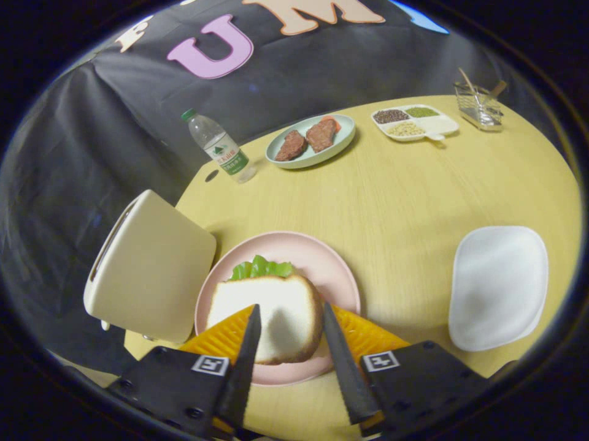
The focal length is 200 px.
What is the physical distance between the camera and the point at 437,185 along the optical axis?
21.9 cm

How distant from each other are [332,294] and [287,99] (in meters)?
0.67

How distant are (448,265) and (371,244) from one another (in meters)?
0.10

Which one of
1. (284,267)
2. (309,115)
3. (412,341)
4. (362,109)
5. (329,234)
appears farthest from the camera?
(309,115)

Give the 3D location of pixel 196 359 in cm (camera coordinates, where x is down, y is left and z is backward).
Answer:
(6.9, 4.3, -5.9)

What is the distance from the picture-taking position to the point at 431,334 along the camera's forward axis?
126mm

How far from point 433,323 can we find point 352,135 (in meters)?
0.37

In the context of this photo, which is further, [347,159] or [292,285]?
[347,159]

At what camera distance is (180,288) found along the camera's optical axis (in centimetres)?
24.0

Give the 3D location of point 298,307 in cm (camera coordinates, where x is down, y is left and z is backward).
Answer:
(8.0, -0.3, -14.8)

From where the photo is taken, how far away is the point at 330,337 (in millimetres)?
105

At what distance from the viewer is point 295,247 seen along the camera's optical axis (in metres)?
0.25

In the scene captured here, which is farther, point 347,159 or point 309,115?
point 309,115

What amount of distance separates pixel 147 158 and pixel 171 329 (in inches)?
31.78

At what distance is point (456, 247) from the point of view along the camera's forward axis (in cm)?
16.3

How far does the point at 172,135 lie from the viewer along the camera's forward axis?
26.29 inches

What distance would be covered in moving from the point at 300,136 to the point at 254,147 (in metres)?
0.20

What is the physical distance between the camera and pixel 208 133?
0.35 m

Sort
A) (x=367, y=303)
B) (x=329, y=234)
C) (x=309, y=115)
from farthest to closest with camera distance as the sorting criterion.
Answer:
1. (x=309, y=115)
2. (x=329, y=234)
3. (x=367, y=303)

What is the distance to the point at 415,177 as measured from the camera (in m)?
0.24

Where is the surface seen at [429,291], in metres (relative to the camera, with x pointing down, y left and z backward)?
(0.079, -0.135, -0.156)

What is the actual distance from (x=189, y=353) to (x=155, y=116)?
0.94 m

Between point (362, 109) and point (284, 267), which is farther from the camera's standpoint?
point (362, 109)
